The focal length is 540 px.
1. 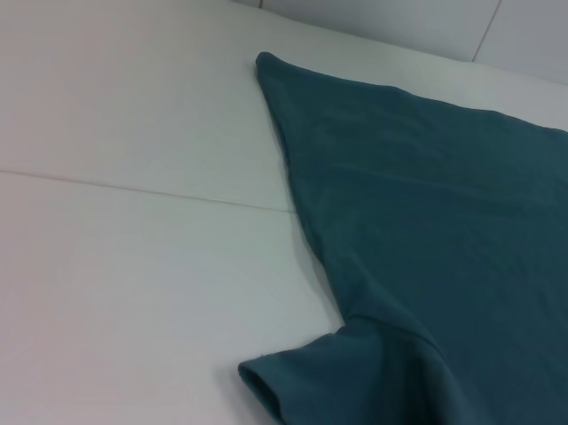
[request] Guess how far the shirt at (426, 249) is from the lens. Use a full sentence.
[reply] The estimated depth of the shirt at (426, 249) from the camera is 37.4 cm.
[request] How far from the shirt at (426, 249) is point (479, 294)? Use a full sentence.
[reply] Point (479, 294) and the shirt at (426, 249) sit about 4.7 cm from each other.
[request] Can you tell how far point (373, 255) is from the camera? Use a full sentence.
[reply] Point (373, 255) appears at a camera distance of 34.6 cm.
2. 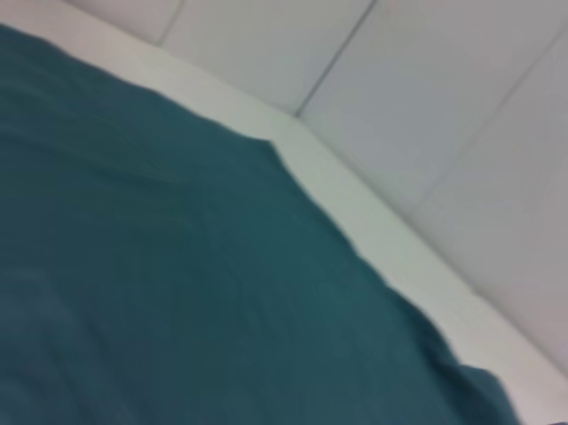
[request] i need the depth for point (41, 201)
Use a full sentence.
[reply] The camera is separated from point (41, 201) by 35.2 cm.
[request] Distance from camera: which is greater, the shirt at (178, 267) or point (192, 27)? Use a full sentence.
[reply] Ranking the shirt at (178, 267) and point (192, 27) by depth, the farther comes out as point (192, 27).
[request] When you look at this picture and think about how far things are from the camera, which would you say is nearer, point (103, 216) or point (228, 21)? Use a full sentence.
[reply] Checking point (103, 216) against point (228, 21), the one with less depth is point (103, 216).
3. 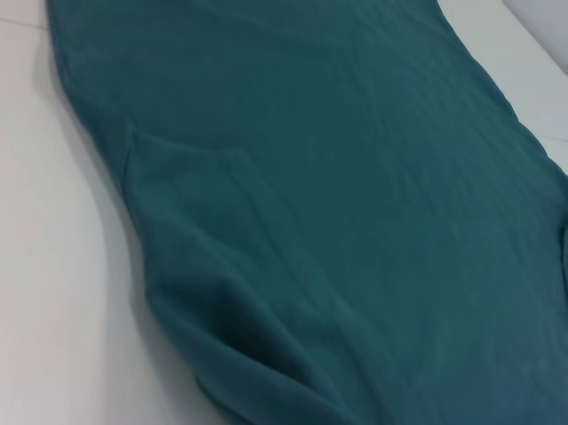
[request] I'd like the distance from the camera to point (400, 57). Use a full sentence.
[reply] The distance between the lens and point (400, 57) is 58.2 cm.
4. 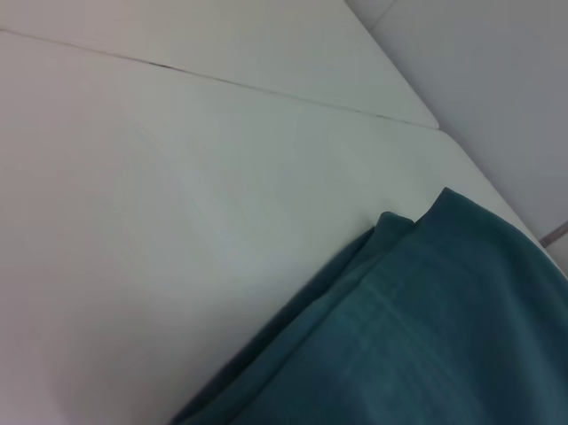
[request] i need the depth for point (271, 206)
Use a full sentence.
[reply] The distance between the lens and point (271, 206) is 33.2 cm.
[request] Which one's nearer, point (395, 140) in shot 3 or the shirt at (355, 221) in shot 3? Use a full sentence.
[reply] Looking at point (395, 140) in shot 3 and the shirt at (355, 221) in shot 3, the camera sits closer to the shirt at (355, 221) in shot 3.
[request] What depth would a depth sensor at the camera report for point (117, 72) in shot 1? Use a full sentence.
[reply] The distance between the camera and point (117, 72) in shot 1 comes out to 48.7 cm.
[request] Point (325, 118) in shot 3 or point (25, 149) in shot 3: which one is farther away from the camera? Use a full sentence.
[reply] Of point (325, 118) in shot 3 and point (25, 149) in shot 3, the camera is farther from point (325, 118) in shot 3.
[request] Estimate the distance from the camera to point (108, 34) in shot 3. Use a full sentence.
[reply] The camera sees point (108, 34) in shot 3 at a depth of 34.9 cm.
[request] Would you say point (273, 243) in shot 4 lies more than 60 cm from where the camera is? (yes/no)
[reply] No
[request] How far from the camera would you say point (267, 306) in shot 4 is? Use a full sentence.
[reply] The range from the camera to point (267, 306) in shot 4 is 27.1 cm.
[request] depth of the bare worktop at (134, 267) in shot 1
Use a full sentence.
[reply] The z-distance from the camera to the bare worktop at (134, 267) in shot 1 is 28.2 cm.
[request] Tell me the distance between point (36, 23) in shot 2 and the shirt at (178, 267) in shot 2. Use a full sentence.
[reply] Measured point to point, point (36, 23) in shot 2 and the shirt at (178, 267) in shot 2 are 44.3 cm apart.
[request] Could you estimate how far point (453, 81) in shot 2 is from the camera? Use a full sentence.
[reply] Point (453, 81) in shot 2 lies at roughly 100.6 cm from the camera.
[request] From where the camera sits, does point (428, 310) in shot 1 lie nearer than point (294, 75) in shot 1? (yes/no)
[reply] Yes
